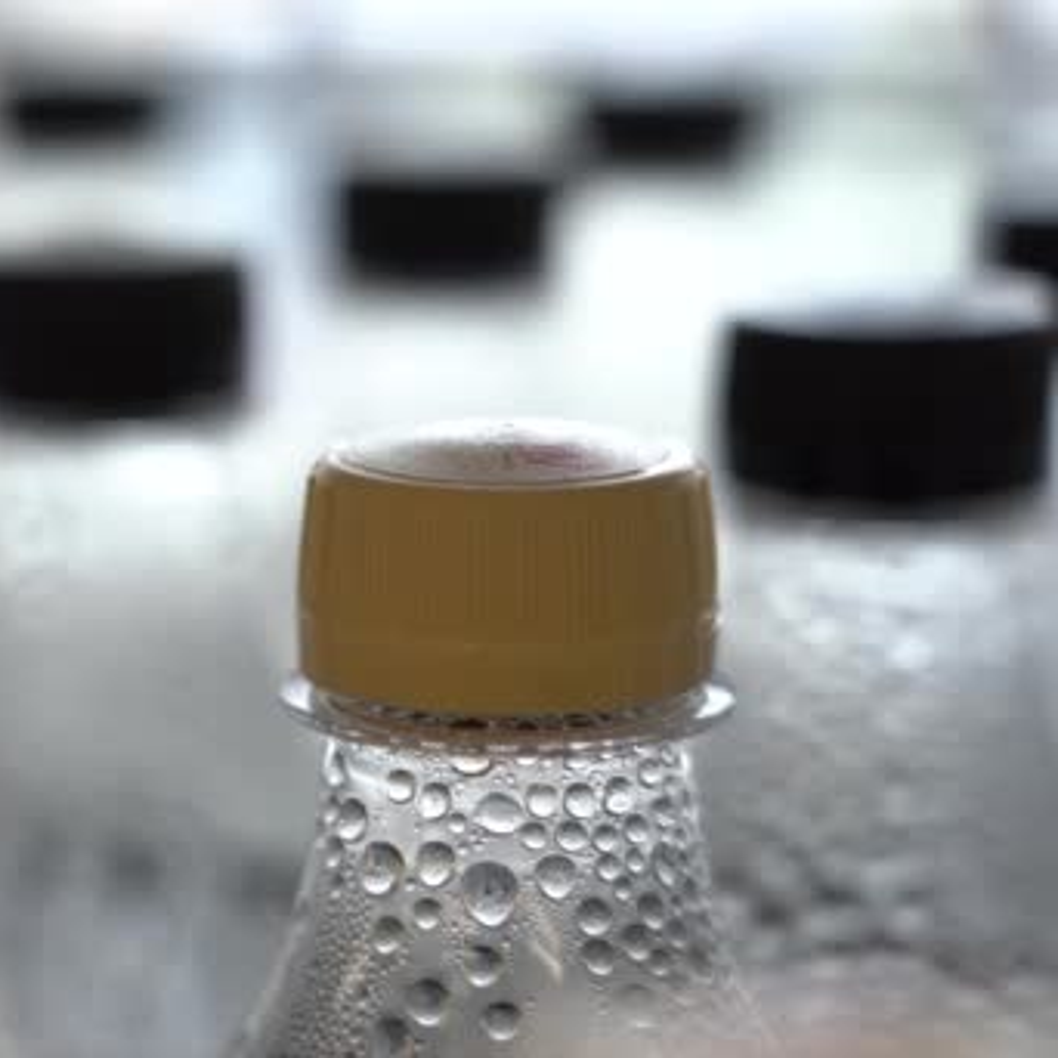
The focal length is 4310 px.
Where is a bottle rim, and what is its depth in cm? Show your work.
Location: (505, 728)
Opposite edges: (283, 706), (722, 719)
Size in the image = √((722 − 283)² + (719 − 706)²) = 439 px
Real size ≈ 3.3 cm
Distance from the camera = focal length × real size / size in the image = 4310 × 3.3 / 439 = 32.4 cm
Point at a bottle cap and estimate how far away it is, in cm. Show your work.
Location: (508, 570)
Opposite edges: (301, 570), (713, 570)
Size in the image = 713 − 301 = 412 px
Real size ≈ 3.0 cm
Distance from the camera = focal length × real size / size in the image = 4310 × 3.0 / 412 = 31.4 cm
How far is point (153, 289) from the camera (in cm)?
43.0
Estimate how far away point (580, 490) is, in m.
0.313
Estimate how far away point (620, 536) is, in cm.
31.2
